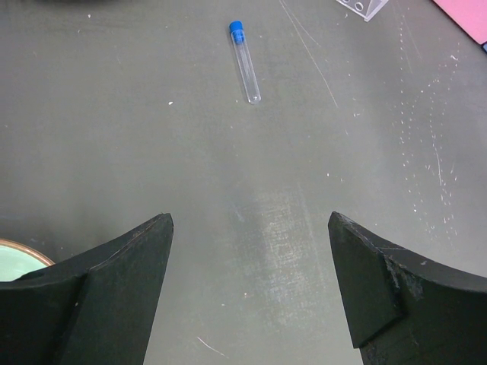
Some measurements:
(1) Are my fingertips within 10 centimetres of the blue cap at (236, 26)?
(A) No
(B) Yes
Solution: (A)
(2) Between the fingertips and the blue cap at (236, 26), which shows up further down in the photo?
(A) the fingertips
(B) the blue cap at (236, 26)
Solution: (A)
